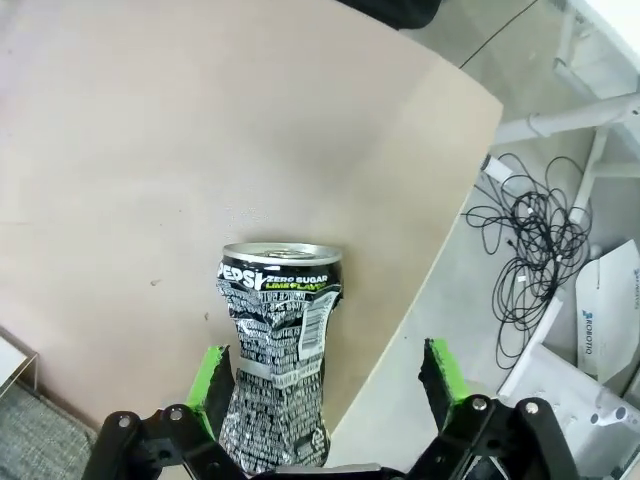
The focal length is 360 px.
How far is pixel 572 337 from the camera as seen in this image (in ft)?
3.91

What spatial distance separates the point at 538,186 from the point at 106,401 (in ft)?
4.34

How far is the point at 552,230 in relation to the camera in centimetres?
112.2

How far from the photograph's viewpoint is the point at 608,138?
107.5 cm

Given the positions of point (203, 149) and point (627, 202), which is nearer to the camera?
point (203, 149)

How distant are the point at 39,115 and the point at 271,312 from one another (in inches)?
7.27

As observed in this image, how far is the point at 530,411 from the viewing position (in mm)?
81

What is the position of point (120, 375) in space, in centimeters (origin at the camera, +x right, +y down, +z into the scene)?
(-12.1, 7.7, 18.6)

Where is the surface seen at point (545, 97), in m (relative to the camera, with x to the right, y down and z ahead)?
(0.815, -0.544, 1.043)

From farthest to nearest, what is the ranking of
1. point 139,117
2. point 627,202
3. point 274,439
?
point 627,202, point 139,117, point 274,439

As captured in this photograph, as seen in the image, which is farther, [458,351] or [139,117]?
[458,351]

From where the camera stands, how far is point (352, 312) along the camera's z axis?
19.0 centimetres

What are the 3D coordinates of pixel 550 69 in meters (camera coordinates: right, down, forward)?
(0.857, -0.663, 1.028)

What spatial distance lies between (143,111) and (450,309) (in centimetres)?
113.4

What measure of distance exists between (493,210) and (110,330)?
116.7cm

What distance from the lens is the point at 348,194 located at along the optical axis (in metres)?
0.18

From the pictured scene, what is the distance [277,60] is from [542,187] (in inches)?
48.85

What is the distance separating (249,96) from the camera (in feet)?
0.56

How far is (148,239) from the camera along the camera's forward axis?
176 millimetres

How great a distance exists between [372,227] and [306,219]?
3.4 centimetres

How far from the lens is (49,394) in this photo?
18.5 cm

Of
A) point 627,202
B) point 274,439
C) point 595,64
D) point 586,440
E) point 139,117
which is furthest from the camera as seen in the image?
point 627,202
